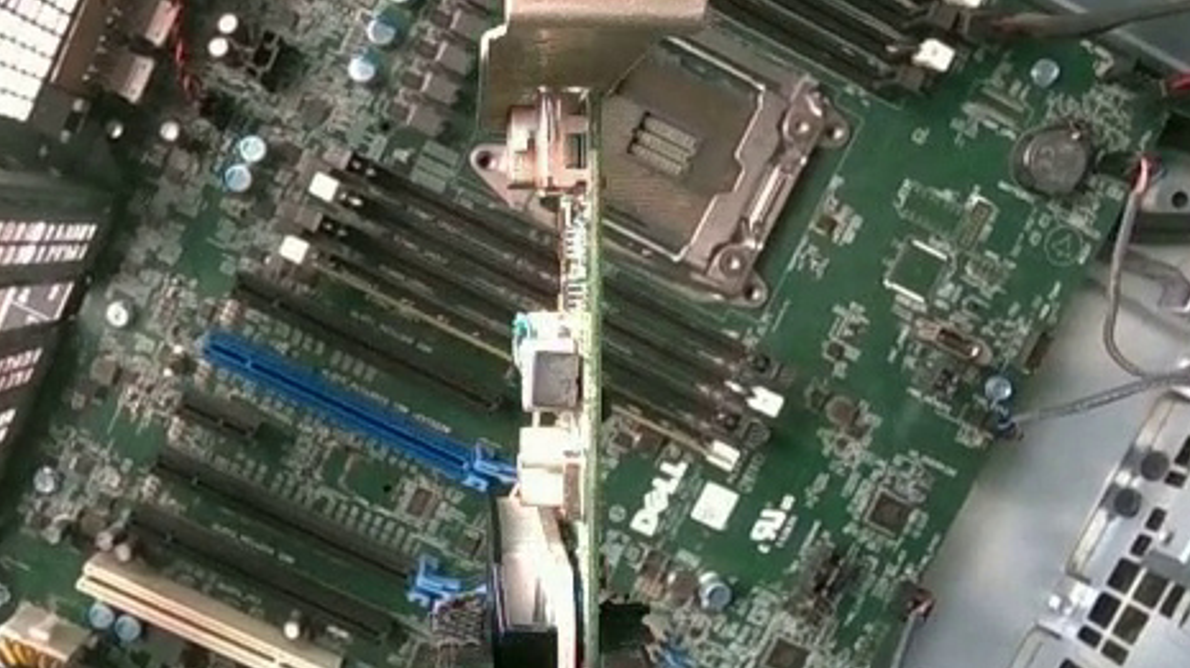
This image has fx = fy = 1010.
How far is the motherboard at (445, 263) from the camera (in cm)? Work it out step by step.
Physical span: about 29.9 cm
Edge pixels: (95, 109), (966, 494)
Span in pixels = sqrt((966 - 95)^2 + (494 - 109)^2) = 952 px
Distance = focal length * physical span / span in pixels = 1010 * 29.9 / 952 = 31.7 cm
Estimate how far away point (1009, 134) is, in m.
0.317
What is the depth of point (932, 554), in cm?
33.1
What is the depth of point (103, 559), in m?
0.315
